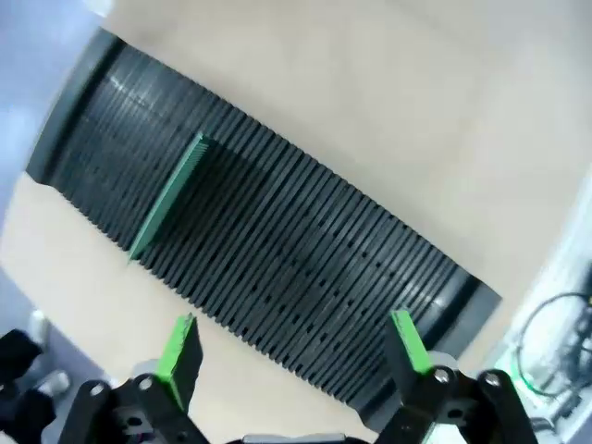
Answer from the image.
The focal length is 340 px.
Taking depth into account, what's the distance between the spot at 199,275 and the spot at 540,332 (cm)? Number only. 56.3
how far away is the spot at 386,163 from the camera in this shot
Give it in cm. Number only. 30.9
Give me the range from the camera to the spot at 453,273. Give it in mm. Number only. 287
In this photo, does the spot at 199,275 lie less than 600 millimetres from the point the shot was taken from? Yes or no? yes
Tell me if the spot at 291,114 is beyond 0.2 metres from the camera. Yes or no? yes
